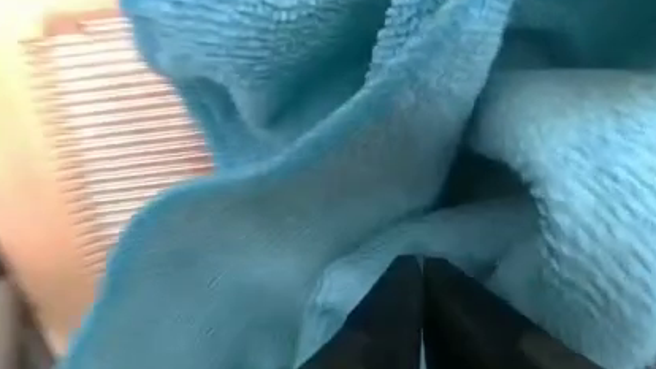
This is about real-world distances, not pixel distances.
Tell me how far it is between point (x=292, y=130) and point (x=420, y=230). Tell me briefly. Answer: Roughly 3.8 cm in a straight line.
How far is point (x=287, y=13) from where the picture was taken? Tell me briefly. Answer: 10.1 cm from the camera.
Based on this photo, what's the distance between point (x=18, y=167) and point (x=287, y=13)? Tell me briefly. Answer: I'd say 9.9 cm.
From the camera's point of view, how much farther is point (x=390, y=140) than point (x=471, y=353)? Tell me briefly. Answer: Point (x=390, y=140) is farther by 2.9 cm.
